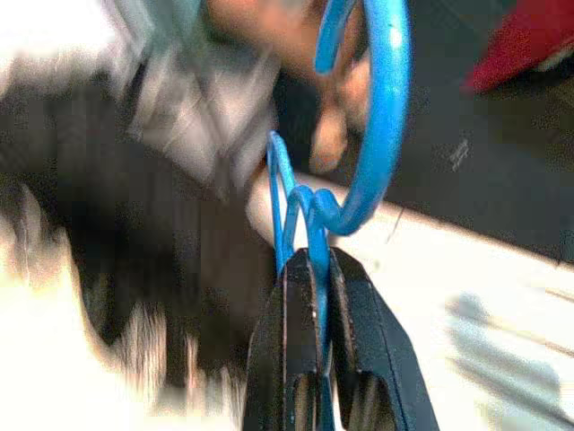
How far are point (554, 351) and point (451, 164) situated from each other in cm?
51.8

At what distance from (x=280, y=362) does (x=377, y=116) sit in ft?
0.16

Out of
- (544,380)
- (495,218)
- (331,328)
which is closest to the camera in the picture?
(331,328)

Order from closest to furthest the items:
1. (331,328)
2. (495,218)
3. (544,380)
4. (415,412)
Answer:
(415,412) → (331,328) → (544,380) → (495,218)

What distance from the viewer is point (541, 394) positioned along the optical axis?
65.5cm

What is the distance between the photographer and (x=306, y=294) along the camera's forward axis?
7.9cm

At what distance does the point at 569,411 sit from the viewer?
0.63 meters

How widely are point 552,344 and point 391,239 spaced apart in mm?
382

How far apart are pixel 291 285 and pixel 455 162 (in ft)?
3.49

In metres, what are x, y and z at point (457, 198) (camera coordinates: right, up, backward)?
(0.450, 0.030, -0.944)

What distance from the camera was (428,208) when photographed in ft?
3.10

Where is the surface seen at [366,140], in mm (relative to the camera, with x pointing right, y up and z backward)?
(15, 13, -68)

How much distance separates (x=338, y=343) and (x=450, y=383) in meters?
0.75

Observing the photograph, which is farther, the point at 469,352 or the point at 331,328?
the point at 469,352

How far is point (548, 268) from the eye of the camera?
2.622ft

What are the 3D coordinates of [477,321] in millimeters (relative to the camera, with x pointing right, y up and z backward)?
(402, -233, -753)

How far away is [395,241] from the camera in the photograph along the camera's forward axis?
2.985 ft

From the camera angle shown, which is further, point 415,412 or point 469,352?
point 469,352

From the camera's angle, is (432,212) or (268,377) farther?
(432,212)

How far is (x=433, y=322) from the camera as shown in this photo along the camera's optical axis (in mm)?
767

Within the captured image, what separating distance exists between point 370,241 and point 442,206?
0.696ft

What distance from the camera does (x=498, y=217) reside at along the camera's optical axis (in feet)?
2.91

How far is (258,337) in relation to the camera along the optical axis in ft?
0.25
